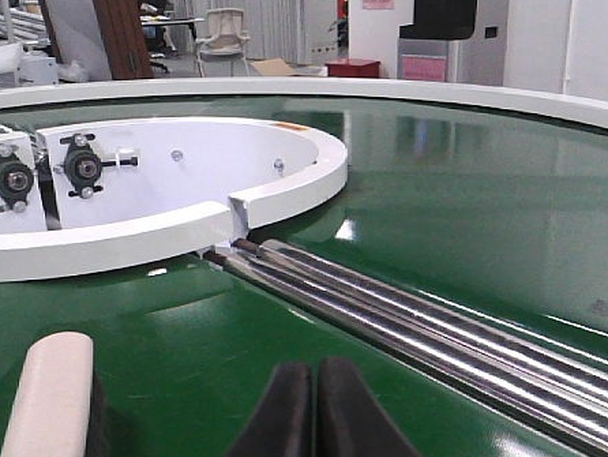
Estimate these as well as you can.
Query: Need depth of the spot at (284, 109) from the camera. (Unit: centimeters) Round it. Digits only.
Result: 147
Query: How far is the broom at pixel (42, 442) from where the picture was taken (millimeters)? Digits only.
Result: 311
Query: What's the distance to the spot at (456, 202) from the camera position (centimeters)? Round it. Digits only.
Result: 81
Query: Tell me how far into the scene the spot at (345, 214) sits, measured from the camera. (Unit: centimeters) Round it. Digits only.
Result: 78
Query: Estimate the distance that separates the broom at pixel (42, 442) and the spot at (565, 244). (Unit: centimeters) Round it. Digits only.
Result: 53
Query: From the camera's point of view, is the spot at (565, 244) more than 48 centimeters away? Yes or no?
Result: yes
